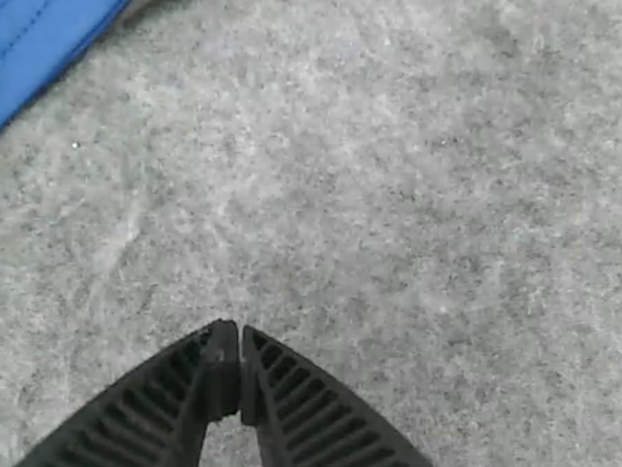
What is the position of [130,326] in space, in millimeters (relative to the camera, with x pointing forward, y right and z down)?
(142, -41, 21)

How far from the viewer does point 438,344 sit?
14.9 cm

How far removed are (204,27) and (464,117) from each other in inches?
2.75

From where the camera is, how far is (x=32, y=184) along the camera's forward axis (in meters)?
0.145

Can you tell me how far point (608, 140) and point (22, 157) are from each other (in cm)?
14.6

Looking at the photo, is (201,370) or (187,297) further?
(187,297)

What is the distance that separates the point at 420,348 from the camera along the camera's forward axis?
14.9 centimetres

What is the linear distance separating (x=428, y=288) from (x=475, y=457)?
0.131 ft

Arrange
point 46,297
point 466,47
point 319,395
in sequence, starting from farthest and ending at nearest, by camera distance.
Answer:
point 466,47, point 46,297, point 319,395

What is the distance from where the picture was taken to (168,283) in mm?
145

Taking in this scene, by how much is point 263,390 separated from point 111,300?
0.175 ft

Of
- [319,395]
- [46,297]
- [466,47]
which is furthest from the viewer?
[466,47]

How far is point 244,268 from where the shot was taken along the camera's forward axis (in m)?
0.148

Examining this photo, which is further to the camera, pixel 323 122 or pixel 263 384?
pixel 323 122

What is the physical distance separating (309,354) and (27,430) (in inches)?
2.56

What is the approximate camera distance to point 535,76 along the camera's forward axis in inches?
6.52

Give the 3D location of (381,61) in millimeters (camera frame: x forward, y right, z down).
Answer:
(162, 18, -44)

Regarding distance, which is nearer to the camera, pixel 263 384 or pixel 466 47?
pixel 263 384

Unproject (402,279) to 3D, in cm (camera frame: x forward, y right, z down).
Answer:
(15.1, 2.2, 1.1)

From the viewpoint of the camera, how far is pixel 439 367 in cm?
14.8

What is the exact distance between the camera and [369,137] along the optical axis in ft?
0.516

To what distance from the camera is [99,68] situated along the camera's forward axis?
0.501 ft

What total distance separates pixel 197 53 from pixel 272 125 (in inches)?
1.04
